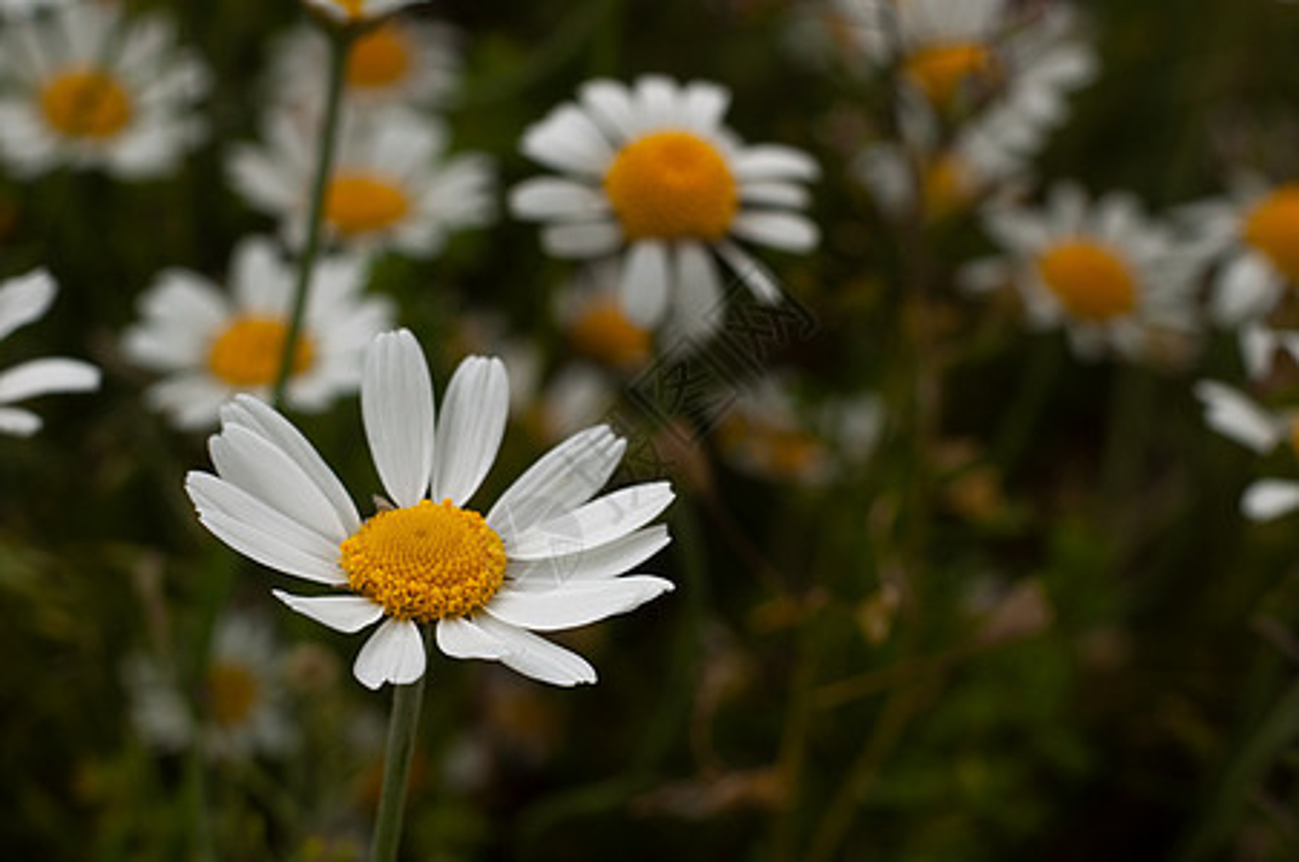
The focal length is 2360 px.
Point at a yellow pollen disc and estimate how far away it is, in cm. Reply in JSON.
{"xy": [426, 561], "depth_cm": 16.8}
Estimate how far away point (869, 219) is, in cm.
28.7
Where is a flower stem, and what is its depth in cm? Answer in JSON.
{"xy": [317, 205], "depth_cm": 21.7}
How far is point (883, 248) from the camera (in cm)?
28.9
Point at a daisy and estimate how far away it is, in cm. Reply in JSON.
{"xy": [435, 527], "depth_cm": 17.1}
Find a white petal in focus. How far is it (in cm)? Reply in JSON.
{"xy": [400, 415], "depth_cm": 17.6}
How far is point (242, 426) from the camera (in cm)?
16.6
